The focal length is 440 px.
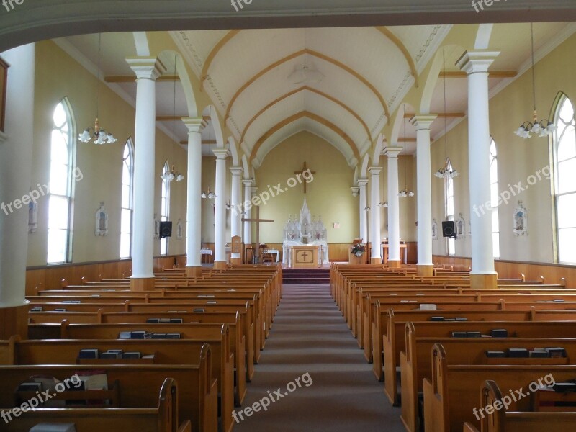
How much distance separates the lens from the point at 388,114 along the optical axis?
14.4m

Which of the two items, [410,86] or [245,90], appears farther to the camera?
[245,90]

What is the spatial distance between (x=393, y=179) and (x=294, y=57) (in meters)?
5.20

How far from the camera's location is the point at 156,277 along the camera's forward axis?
384 inches

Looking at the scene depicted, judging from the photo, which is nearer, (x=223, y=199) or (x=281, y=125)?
(x=223, y=199)

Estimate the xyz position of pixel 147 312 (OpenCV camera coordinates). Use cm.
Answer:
(-165, 113, 516)

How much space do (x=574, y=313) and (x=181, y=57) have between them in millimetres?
8787

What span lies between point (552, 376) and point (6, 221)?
4.51 meters

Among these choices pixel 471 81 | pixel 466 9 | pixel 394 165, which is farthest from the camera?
pixel 394 165

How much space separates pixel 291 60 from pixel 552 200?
9123mm

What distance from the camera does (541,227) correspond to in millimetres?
10578

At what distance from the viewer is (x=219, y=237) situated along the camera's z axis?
48.2ft

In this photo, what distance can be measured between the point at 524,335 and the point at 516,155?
9.10 metres

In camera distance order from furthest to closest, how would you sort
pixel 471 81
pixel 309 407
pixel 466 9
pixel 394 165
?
pixel 394 165 > pixel 471 81 > pixel 309 407 > pixel 466 9

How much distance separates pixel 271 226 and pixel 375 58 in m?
13.4

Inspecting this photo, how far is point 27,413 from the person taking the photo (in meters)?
2.11

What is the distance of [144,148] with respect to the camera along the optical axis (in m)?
7.93

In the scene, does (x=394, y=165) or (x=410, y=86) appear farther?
(x=394, y=165)

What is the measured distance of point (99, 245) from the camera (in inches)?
479

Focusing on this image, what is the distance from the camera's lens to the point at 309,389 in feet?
15.8

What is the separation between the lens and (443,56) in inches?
414

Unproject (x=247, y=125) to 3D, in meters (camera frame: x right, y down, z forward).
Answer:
(-1.70, -3.77, 18.34)

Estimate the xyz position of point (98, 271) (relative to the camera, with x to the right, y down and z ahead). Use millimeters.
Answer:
(-5121, 1487, 11852)
